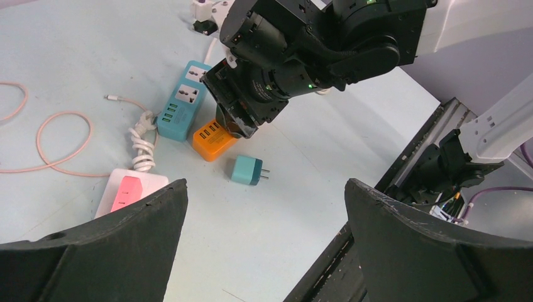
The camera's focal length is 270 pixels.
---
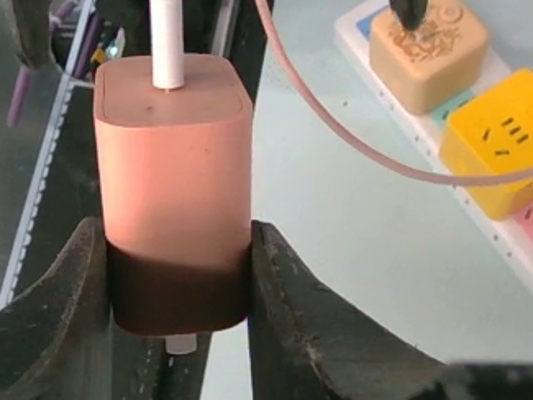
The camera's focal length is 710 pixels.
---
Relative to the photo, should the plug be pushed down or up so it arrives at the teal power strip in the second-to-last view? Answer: up
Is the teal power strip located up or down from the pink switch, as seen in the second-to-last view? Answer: up
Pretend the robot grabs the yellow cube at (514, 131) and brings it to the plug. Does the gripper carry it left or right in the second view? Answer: left
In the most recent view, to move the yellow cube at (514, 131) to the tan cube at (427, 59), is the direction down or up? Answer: up
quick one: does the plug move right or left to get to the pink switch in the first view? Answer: left
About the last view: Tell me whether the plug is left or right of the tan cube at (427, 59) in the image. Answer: left
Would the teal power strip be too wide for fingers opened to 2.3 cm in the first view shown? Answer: Yes.
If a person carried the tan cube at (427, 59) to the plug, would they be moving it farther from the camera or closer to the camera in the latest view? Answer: closer
